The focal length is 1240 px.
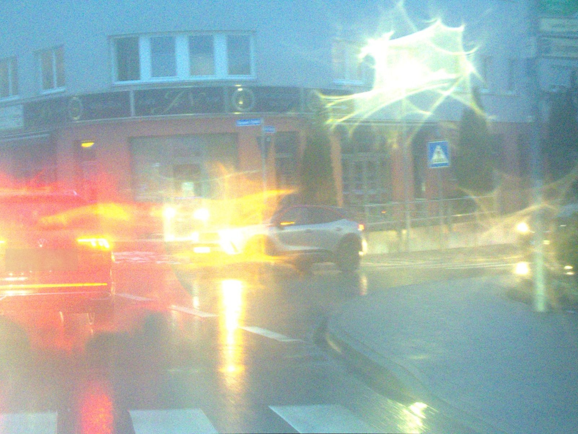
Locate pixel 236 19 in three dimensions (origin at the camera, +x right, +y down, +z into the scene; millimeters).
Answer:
(-1458, -5406, 34210)

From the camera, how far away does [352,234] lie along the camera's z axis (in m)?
27.1

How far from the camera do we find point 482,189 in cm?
4115

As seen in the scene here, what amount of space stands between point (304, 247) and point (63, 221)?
13.2 m

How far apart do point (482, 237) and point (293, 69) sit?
8.83m

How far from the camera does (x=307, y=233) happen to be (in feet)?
86.6

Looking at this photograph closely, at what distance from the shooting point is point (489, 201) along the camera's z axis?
1618 inches

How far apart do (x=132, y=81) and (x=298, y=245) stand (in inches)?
408

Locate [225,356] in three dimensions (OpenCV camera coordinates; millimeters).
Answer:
(-1788, 3882, 34778)

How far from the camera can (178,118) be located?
112 ft

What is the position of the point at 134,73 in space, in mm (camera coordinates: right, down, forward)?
(-4961, -4541, 39710)

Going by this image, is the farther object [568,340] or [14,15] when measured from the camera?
[14,15]

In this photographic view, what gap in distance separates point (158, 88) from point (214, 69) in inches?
64.0

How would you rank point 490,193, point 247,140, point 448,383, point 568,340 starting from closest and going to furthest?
point 448,383 → point 568,340 → point 247,140 → point 490,193

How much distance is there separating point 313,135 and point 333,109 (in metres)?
1.36

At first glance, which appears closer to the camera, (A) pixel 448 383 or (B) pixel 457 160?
(A) pixel 448 383

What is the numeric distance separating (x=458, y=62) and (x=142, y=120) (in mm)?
12888

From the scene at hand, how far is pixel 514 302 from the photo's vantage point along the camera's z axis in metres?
14.9

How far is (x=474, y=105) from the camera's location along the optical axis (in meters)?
42.9

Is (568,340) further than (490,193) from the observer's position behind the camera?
No

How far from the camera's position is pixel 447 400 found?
930 centimetres

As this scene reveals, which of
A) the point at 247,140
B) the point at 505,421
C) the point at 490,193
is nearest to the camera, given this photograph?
the point at 505,421

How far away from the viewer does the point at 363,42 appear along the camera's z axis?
38.2 meters
